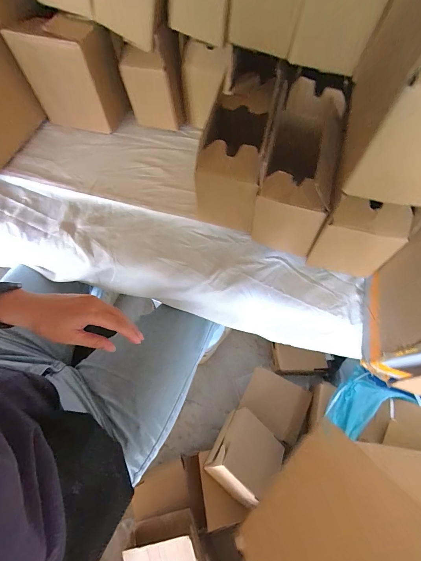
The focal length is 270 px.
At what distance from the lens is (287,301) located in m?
0.443

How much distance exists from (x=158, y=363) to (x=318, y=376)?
2.369 ft

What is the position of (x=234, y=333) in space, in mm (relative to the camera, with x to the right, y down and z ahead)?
(89, 195, 992)

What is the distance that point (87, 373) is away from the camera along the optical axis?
0.485 m

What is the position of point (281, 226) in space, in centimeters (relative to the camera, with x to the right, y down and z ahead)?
(10.2, -7.8, 38.9)

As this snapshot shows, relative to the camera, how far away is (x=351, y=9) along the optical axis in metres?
0.384

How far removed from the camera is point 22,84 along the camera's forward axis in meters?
0.489

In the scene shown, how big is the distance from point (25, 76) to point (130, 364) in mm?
538

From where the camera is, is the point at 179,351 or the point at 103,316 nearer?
the point at 103,316

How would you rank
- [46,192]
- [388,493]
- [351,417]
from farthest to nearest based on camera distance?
[351,417] → [46,192] → [388,493]

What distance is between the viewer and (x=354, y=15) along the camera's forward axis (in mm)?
389

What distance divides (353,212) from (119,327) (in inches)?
13.29

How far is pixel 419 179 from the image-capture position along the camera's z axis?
10.07 inches

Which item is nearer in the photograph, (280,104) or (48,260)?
(280,104)

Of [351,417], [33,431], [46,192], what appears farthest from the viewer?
[351,417]

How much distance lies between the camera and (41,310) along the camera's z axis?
0.336m

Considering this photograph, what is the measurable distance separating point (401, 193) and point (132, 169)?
0.448m

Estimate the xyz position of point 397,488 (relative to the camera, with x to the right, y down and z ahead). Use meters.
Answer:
(0.255, 0.284, 0.368)

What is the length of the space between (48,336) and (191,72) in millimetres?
517

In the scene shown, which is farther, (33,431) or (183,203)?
(183,203)

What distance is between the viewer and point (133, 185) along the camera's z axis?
0.508m

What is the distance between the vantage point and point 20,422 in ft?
1.004

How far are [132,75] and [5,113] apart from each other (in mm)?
266
